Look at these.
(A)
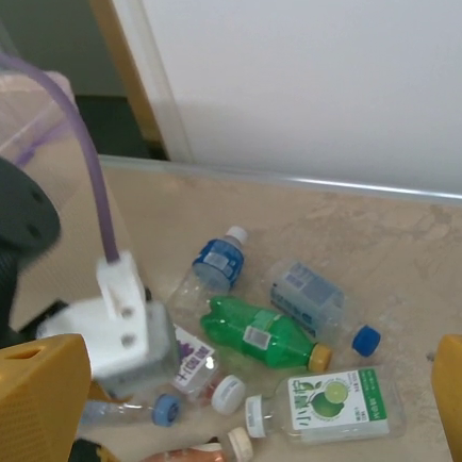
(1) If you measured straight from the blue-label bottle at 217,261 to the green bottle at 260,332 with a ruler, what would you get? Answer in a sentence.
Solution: A straight line from the blue-label bottle at 217,261 to the green bottle at 260,332 would be 12.8 cm long.
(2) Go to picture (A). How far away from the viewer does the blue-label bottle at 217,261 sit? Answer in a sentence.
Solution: The blue-label bottle at 217,261 is at a depth of 56.7 cm.
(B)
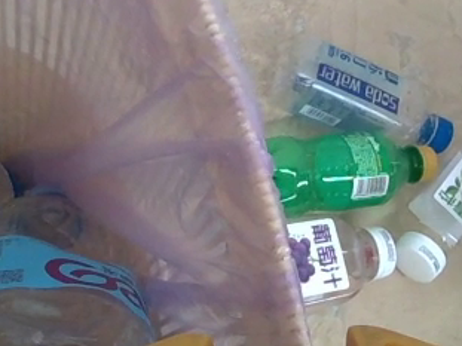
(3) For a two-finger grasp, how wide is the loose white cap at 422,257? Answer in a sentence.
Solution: The true width of the loose white cap at 422,257 is 4.1 cm.
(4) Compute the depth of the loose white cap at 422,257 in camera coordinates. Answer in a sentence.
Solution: From where the picture was taken, the loose white cap at 422,257 is about 44.4 cm away.
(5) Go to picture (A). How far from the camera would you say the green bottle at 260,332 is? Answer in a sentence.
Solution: The camera sees the green bottle at 260,332 at a depth of 47.5 cm.
